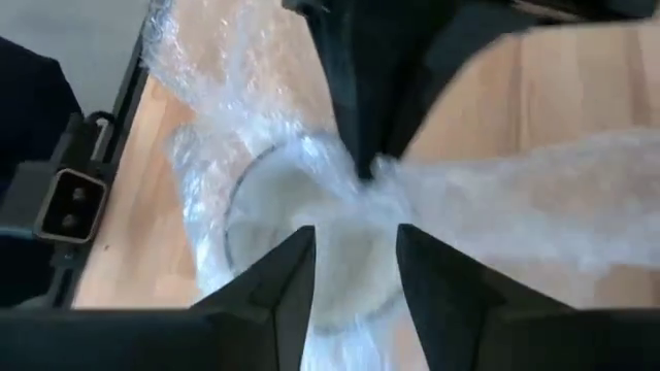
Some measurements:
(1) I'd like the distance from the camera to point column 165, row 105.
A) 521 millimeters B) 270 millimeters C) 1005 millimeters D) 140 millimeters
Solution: B
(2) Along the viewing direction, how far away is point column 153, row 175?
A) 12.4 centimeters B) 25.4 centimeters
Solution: B
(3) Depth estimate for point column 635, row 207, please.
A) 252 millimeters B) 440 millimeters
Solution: A
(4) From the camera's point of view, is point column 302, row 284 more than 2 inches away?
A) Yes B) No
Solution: A
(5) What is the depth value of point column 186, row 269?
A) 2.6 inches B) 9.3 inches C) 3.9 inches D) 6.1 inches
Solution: B
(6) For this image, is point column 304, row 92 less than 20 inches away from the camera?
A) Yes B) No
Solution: A
